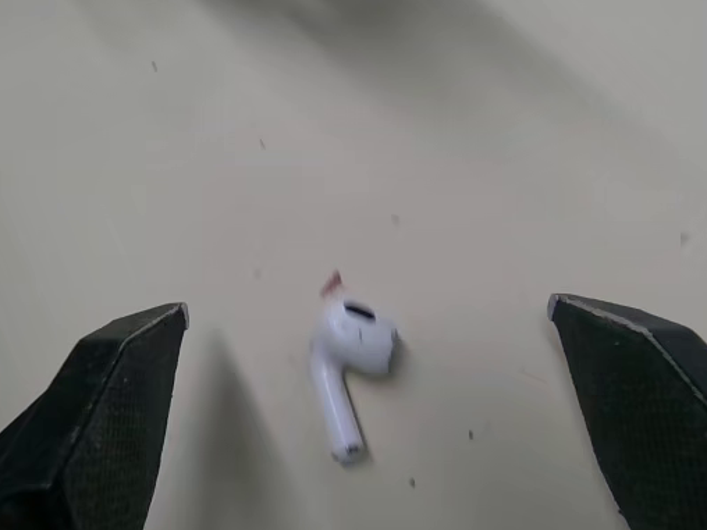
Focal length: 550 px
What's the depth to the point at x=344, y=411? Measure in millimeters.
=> I'd estimate 103 millimeters.
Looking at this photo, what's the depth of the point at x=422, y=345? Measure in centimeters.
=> It's roughly 11 centimeters from the lens.
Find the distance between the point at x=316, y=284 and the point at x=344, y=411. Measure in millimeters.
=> That's roughly 29 millimeters.
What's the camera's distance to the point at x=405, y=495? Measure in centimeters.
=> That's 10 centimeters.
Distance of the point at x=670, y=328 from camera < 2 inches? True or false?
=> false
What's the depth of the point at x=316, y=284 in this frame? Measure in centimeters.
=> Its depth is about 12 centimeters.
